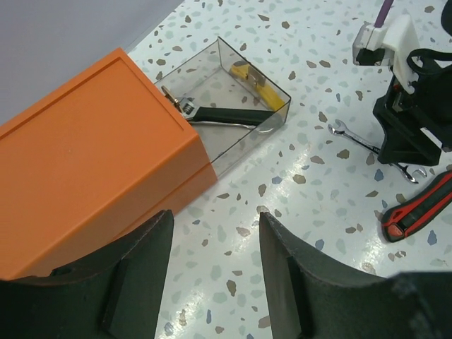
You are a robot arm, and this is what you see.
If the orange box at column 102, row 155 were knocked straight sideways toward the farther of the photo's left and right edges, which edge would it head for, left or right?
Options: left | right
right
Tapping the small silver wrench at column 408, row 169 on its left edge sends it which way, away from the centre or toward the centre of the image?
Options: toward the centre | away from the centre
away from the centre
